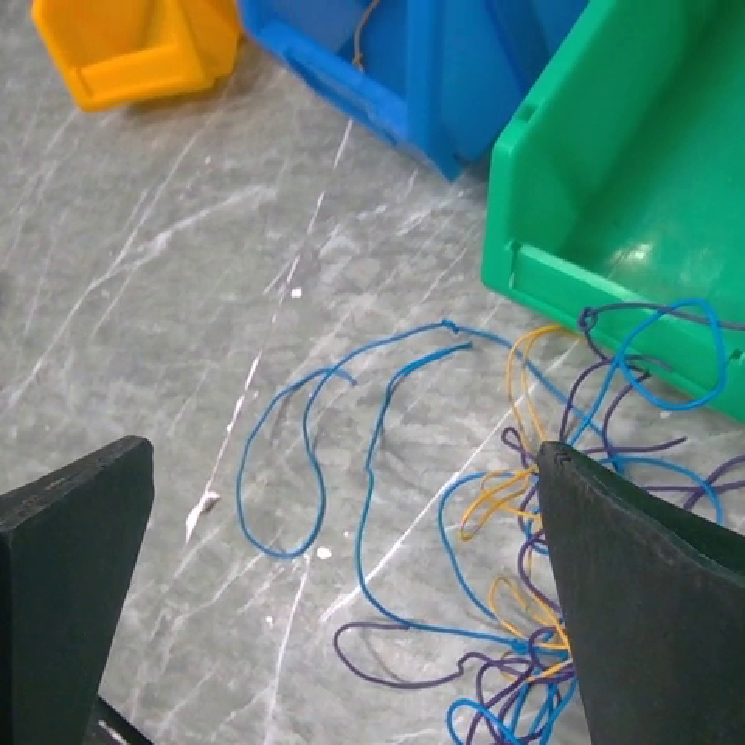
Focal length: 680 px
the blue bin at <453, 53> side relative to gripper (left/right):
right
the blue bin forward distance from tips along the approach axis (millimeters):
186
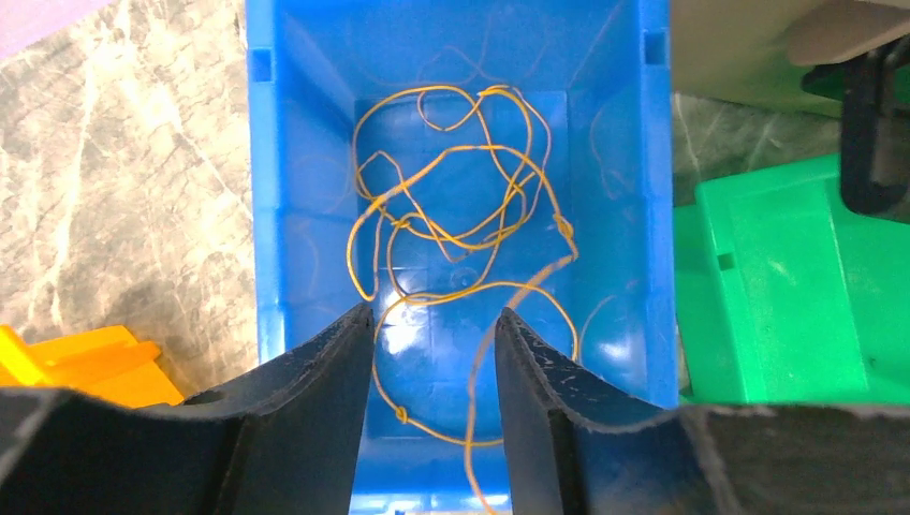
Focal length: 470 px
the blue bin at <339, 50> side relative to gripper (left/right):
left
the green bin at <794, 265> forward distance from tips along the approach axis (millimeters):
88
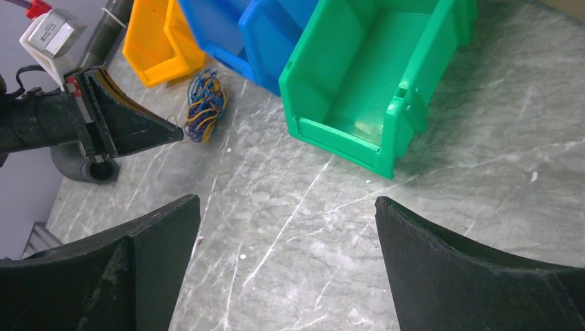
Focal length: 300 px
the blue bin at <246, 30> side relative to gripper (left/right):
left
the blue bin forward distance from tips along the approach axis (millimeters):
193
